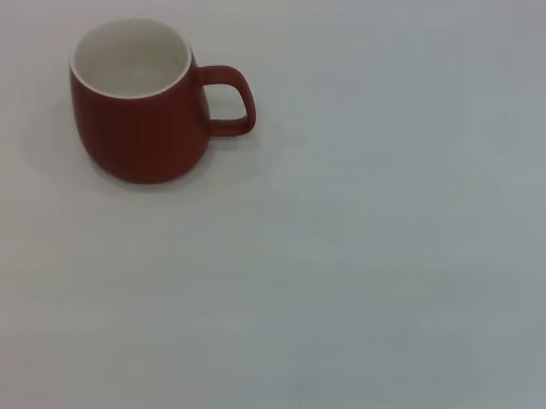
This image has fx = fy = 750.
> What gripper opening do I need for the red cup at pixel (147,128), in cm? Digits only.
9.9
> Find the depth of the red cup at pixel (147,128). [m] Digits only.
0.497
